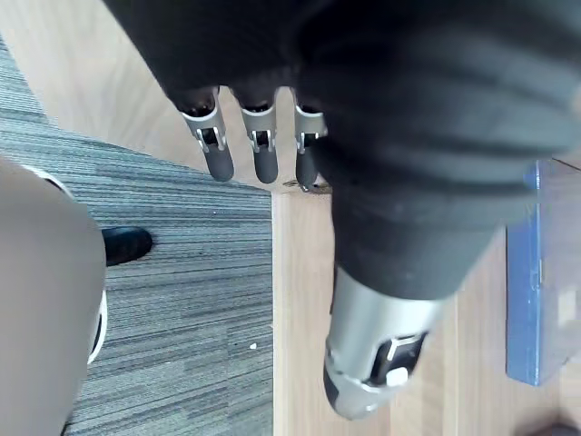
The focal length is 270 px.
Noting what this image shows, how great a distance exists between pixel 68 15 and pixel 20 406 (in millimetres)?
243

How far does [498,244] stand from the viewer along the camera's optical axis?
36.3cm

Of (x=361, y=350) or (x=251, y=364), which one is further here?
(x=251, y=364)

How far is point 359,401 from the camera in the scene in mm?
69

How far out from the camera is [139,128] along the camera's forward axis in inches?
14.98

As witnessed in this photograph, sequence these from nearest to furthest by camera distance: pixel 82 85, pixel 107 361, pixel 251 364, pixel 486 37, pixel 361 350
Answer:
pixel 486 37 < pixel 361 350 < pixel 82 85 < pixel 107 361 < pixel 251 364

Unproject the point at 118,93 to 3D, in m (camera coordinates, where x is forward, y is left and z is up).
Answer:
(0.290, 0.190, 0.140)

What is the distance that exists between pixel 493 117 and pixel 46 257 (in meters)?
0.192

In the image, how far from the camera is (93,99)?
31.2 centimetres

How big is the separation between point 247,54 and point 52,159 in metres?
0.585

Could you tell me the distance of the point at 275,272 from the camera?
2.247ft

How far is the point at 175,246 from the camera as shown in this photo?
1.879 feet

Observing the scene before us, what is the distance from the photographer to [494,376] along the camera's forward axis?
1.138 ft

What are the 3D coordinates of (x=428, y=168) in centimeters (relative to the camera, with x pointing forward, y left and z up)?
(4.2, -2.0, 0.9)

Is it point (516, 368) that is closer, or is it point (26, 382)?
point (26, 382)

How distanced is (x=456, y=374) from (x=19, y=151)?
71.2cm

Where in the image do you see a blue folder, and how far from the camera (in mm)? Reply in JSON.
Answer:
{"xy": [536, 291], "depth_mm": 353}

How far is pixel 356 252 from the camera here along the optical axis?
0.053m
